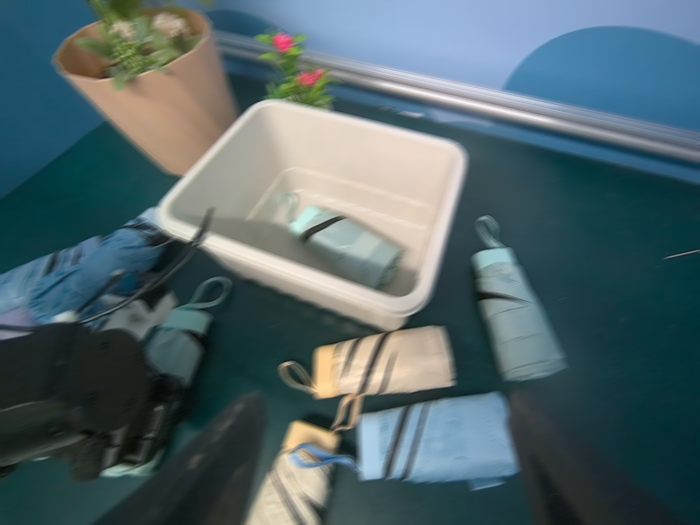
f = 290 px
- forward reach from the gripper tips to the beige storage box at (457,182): 276 mm
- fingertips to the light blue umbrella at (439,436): right: 60 mm; down: 209 mm; forward: 132 mm
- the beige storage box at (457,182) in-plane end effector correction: right: 86 mm; up: 3 mm
